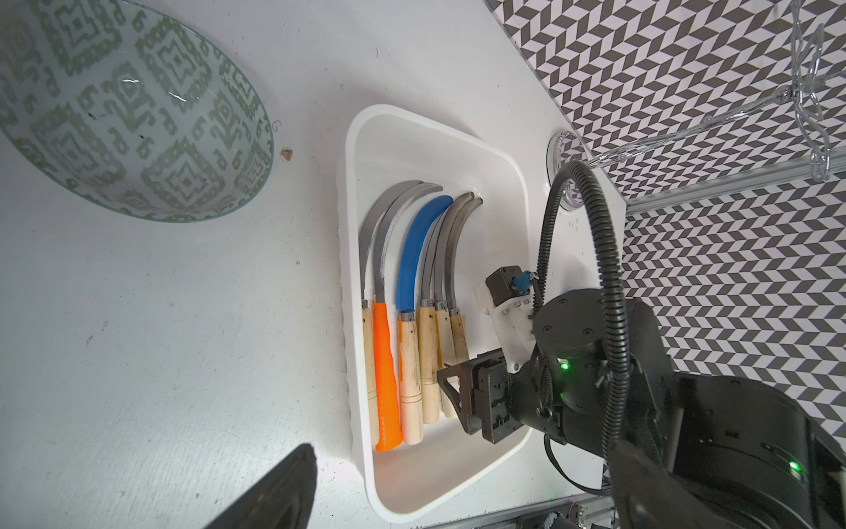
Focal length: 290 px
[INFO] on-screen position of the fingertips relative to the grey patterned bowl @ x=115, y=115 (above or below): Below.
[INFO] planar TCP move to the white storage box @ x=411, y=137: Left 3.3 centimetres / up 7.3 centimetres.
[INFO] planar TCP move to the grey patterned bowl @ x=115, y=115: Left 21.7 centimetres / up 9.1 centimetres.
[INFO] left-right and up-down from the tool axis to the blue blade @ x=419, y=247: Left 3.0 centimetres / down 4.5 centimetres.
